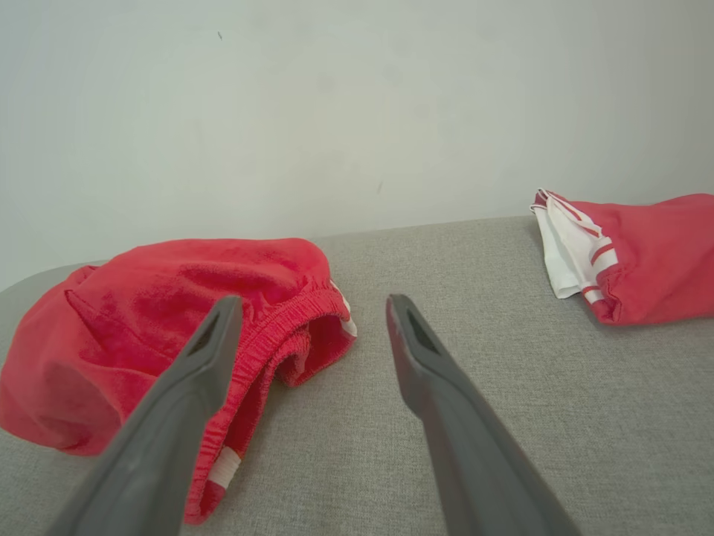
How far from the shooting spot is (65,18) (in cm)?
46.1

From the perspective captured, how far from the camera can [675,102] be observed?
0.431 meters

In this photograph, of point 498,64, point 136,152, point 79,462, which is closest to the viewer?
point 79,462

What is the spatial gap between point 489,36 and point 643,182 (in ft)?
0.889

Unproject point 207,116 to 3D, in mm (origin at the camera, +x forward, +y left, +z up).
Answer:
(507, 216, 219)

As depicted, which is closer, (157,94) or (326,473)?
(326,473)

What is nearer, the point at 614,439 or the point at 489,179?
the point at 614,439

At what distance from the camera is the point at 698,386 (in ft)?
0.624

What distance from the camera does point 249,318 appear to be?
190 millimetres

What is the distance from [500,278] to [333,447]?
175mm

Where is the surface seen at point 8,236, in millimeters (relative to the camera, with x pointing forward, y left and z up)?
(683, 725, 66)

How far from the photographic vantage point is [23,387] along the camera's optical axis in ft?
0.521

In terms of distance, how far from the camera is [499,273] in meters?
0.293

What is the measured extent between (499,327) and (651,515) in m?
0.115

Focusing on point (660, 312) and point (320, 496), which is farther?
point (660, 312)

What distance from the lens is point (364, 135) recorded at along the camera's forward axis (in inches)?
19.54

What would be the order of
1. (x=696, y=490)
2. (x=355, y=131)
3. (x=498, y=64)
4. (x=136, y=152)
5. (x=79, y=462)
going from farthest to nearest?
(x=136, y=152) → (x=355, y=131) → (x=498, y=64) → (x=79, y=462) → (x=696, y=490)

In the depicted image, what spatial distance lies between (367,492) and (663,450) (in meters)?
0.133

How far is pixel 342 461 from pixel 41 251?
830 millimetres

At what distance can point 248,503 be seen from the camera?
17.3 cm

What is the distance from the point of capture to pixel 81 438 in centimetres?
17.7

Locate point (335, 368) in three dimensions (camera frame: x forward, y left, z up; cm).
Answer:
(23.2, 1.4, -6.3)

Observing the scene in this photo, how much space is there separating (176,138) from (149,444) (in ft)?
1.888
